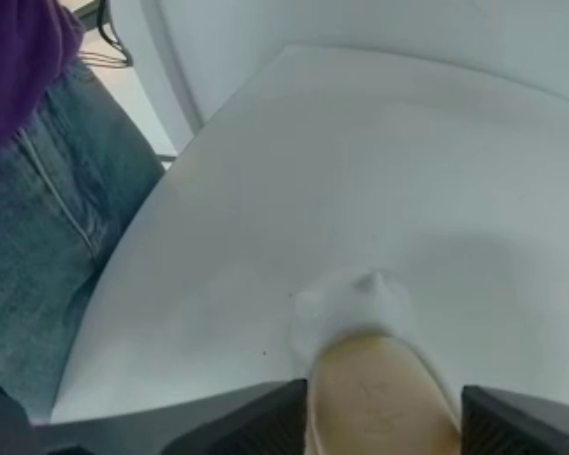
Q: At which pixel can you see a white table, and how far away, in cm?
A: x=432, y=173, 23.2 centimeters
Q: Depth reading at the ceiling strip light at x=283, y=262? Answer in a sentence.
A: No ceiling strip light in view, so I can't say.
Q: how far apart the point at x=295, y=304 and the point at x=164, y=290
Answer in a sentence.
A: Measured point to point, the point at x=295, y=304 and the point at x=164, y=290 are 10.8 centimeters apart.
